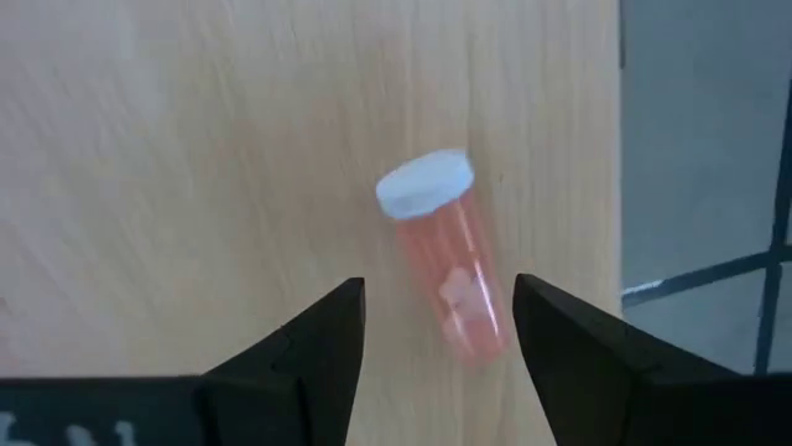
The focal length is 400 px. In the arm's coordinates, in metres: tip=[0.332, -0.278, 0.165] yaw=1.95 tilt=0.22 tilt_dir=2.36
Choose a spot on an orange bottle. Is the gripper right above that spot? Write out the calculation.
Orange bottle: at (444, 259)
Where the gripper would land: (422, 267)
Offset right in the image ~ 0.006 m
Offset up in the image ~ 0.003 m
Image right, in the arm's axes = (cos(yaw), sin(yaw)) = (cos(1.95), sin(1.95)) = (-0.370, 0.929)
Image up, in the arm's axes = (-sin(yaw), cos(yaw)) = (-0.929, -0.370)
Move = offset right * image right + offset up * image up = 0.006 * (-0.370, 0.929) + 0.003 * (-0.929, -0.370) = (-0.005, 0.004) m
Goal = tip + move = (0.332, -0.278) + (-0.005, 0.004) = (0.327, -0.274) m
Length of the move = sqrt((-0.005)**2 + 0.004**2) = 0.006 m
Lined up (within 0.02 m)? 0.006 < 0.02, so yes
